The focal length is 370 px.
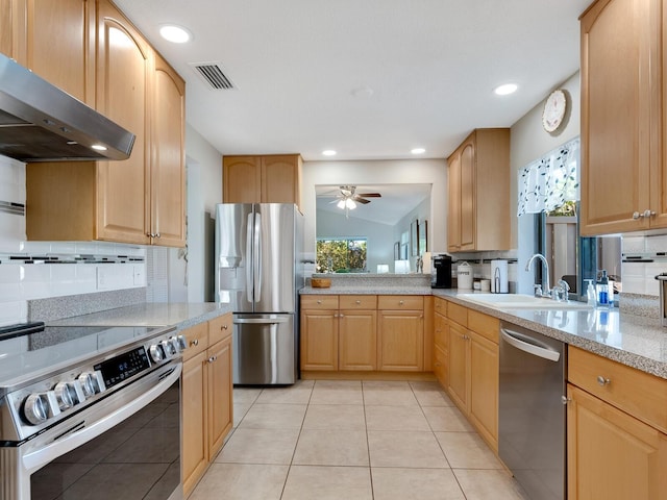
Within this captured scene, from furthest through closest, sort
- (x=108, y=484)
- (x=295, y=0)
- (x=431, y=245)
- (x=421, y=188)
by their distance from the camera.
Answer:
1. (x=421, y=188)
2. (x=431, y=245)
3. (x=295, y=0)
4. (x=108, y=484)

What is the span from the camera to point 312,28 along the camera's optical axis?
1.84m

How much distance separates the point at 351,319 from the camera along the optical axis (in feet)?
11.8

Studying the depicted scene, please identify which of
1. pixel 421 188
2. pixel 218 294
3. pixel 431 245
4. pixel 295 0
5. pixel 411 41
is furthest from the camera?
pixel 421 188

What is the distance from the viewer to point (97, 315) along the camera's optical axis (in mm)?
1898

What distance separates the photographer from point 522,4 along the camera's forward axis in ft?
5.51

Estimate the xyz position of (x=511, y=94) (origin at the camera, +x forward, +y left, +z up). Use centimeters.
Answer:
(256, -123, 108)

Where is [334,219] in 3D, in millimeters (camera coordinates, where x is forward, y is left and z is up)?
(10305, -15, 859)

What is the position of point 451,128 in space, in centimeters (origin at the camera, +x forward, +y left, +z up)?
(321, -103, 106)

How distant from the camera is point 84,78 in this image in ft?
4.97

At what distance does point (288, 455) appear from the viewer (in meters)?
2.22

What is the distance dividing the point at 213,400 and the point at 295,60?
1.97 m

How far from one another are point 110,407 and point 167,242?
1159 mm

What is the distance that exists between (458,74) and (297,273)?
7.16 ft

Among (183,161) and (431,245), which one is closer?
(183,161)

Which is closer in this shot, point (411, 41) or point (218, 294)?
point (411, 41)

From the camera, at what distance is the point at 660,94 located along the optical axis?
1321mm

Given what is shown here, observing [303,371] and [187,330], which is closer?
[187,330]

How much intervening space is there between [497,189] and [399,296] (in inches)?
51.6

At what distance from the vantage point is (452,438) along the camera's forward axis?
243 centimetres

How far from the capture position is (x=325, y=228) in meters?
10.3

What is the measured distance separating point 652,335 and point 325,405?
2.26 meters

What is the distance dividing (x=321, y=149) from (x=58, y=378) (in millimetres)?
3199
